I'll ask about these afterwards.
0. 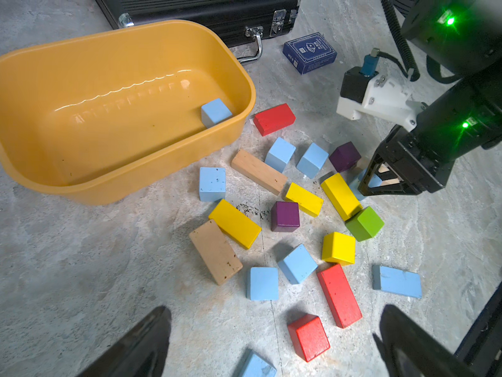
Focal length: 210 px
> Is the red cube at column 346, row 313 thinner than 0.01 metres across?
No.
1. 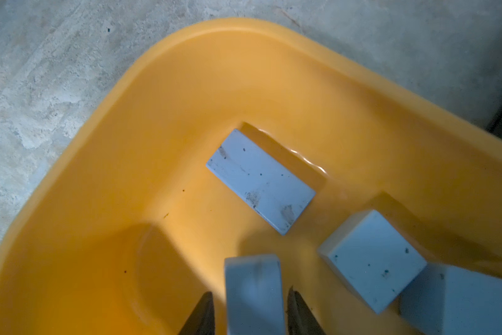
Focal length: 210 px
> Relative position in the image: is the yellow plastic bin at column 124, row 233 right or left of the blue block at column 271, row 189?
left
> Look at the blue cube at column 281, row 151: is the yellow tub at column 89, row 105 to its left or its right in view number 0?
left
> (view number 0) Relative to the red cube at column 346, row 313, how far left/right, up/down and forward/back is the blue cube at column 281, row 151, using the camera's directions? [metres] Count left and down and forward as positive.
(0.073, -0.181, 0.042)
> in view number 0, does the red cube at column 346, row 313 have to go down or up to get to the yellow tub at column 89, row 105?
up
